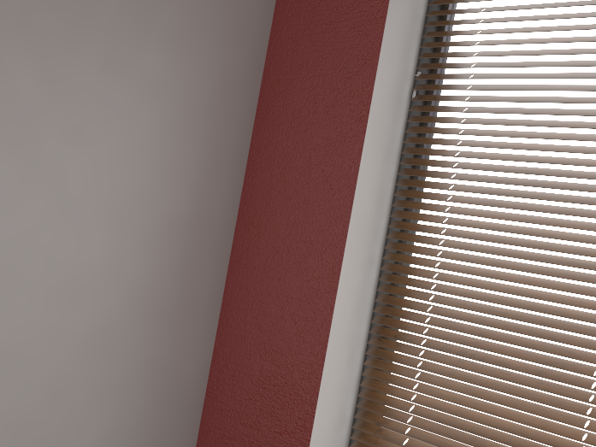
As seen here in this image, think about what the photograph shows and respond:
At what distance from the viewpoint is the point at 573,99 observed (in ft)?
6.97

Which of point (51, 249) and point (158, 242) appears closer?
point (51, 249)

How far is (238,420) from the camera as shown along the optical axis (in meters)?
2.55

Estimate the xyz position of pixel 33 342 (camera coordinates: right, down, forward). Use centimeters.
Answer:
(-74, 34, 217)

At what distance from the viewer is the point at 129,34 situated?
229 centimetres

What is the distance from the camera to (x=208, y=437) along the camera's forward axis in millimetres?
2635

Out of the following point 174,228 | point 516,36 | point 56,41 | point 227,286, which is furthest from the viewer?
point 227,286

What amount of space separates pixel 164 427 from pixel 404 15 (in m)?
1.57

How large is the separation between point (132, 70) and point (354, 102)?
0.68m

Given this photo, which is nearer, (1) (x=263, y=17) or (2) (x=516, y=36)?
(2) (x=516, y=36)

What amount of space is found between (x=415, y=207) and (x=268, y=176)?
531mm

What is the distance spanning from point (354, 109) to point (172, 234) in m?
0.71

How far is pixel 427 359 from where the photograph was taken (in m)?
2.30

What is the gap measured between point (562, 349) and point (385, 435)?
64 centimetres

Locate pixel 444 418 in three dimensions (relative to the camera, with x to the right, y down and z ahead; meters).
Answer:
(0.44, 0.59, 2.25)

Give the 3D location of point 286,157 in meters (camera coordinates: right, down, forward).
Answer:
(-0.04, -0.22, 2.57)

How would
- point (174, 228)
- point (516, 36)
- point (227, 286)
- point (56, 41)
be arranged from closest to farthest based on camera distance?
1. point (56, 41)
2. point (516, 36)
3. point (174, 228)
4. point (227, 286)

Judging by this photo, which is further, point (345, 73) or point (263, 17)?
point (263, 17)

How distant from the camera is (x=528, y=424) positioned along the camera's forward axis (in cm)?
206

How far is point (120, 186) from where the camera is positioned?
2322 mm

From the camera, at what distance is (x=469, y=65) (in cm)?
236

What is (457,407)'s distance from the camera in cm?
223

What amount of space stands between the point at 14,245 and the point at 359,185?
3.32ft
